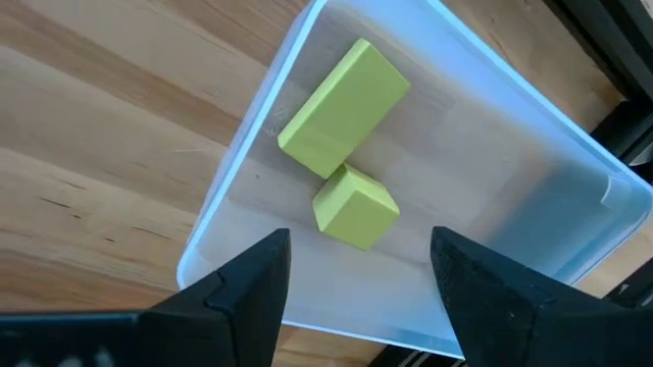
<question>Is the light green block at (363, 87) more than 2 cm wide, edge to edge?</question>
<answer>Yes</answer>
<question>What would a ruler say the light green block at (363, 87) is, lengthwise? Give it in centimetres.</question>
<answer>Maybe 6.0 cm.</answer>
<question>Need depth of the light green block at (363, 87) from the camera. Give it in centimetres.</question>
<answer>14.7 cm, roughly.</answer>
